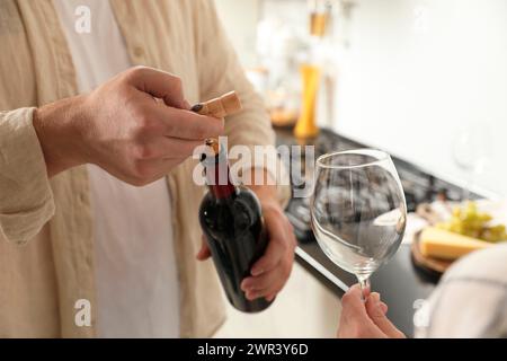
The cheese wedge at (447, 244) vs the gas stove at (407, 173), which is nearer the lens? the cheese wedge
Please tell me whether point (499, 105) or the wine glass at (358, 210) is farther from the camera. point (499, 105)
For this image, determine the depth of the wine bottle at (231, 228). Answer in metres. 1.3 meters
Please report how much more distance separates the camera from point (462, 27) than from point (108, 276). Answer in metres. 0.6 meters
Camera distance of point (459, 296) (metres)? 0.8 meters
